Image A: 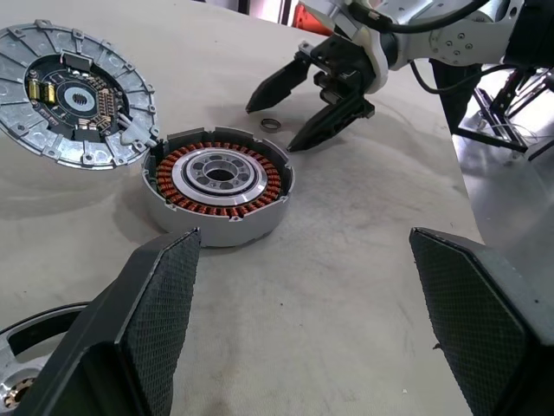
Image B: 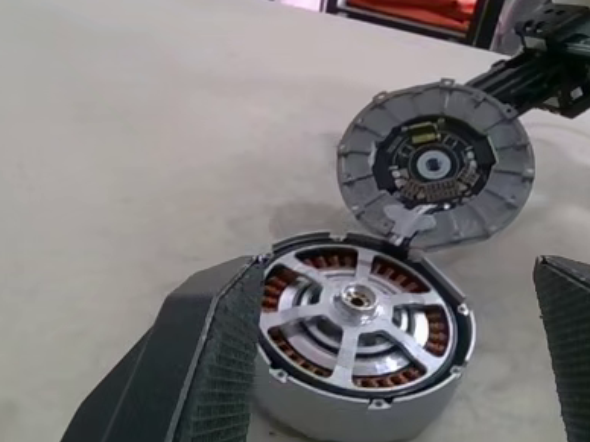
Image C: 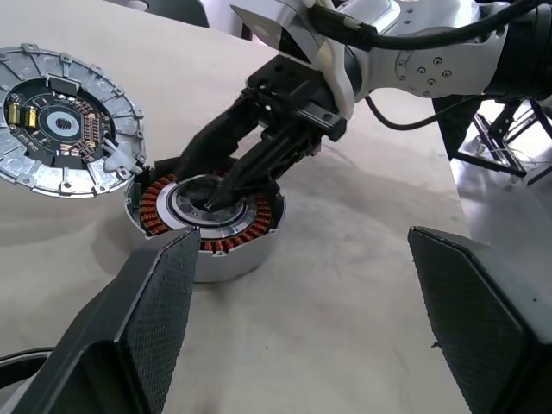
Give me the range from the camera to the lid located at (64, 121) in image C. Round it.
17 centimeters
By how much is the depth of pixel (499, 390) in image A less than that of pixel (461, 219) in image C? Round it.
20 centimeters
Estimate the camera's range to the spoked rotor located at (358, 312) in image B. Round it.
21 centimeters
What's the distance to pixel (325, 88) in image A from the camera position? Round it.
30 centimeters
